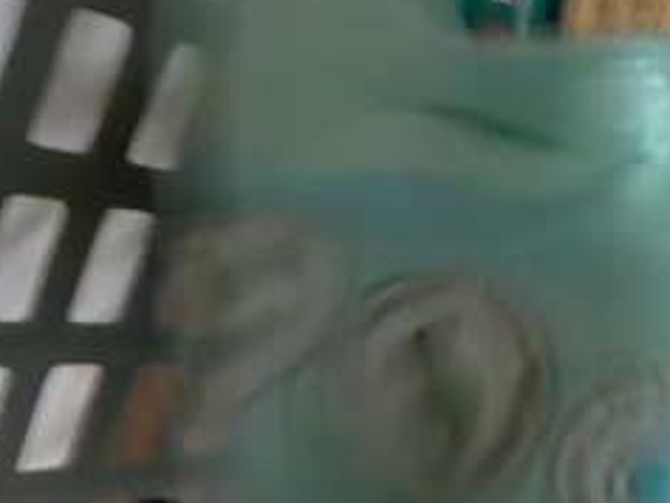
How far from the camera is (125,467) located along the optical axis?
226mm

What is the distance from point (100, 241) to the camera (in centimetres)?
19.2

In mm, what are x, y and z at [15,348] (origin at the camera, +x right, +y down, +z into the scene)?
(-66, 20, 189)

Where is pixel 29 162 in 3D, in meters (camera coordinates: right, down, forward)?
(-0.058, -0.017, 0.172)

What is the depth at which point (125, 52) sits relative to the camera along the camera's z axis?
0.581ft

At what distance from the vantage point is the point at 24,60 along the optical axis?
162 mm

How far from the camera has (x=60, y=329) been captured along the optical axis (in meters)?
0.195

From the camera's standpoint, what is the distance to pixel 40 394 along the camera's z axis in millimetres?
199

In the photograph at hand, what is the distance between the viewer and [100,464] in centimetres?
22.1

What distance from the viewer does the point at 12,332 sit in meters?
0.187

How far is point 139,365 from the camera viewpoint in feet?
0.708
